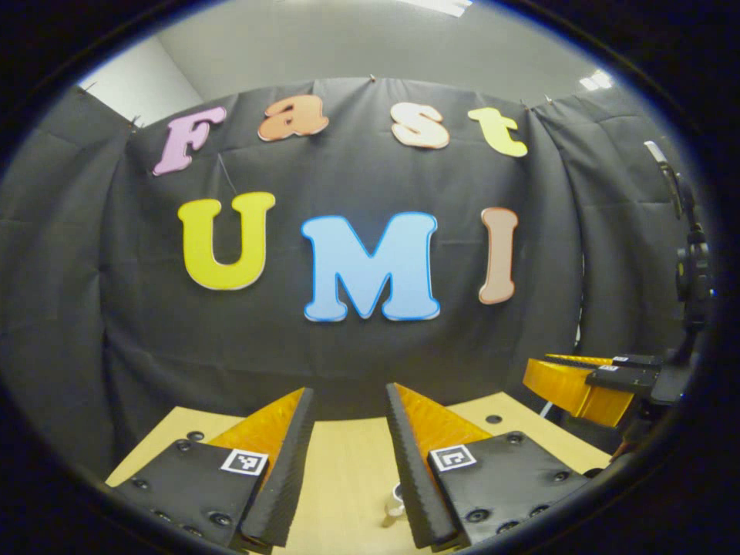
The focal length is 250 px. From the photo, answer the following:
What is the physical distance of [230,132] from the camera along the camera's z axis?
454 millimetres

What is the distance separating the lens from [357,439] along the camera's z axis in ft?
1.298

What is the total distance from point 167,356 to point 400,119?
3.103ft

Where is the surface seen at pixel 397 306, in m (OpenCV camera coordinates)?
(0.059, 0.070, 0.520)

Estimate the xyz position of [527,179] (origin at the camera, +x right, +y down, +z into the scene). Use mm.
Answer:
(484, -333, 569)

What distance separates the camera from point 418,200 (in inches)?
20.62

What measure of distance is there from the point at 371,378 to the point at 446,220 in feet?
1.475

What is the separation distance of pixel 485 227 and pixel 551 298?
0.362 metres

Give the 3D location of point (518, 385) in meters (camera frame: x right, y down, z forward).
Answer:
(0.486, 0.383, 0.606)

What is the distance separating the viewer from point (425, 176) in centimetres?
52.3

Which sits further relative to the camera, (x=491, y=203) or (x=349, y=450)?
(x=491, y=203)

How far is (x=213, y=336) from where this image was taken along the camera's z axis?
1.568 feet

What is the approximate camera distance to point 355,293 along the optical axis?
503 mm

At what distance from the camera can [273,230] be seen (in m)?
0.484

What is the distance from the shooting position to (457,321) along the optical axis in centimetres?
55.6

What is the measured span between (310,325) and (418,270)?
0.889 feet

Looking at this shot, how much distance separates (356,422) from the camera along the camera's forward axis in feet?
1.541

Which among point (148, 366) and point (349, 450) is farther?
point (148, 366)

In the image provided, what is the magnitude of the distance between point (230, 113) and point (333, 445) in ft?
3.126

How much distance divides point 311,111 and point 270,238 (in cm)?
39.6

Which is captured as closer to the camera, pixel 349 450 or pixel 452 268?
pixel 349 450
